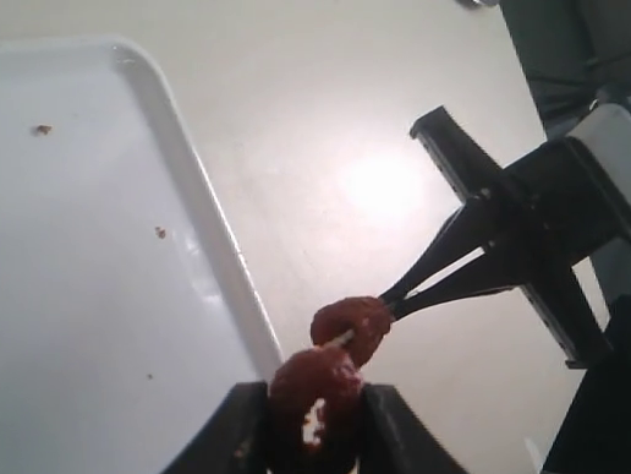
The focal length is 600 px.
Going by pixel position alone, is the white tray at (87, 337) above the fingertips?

yes

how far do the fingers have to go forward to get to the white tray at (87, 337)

17.2 cm

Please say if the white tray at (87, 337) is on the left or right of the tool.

left

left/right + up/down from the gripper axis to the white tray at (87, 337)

11.5 cm to the left, then 6.9 cm down

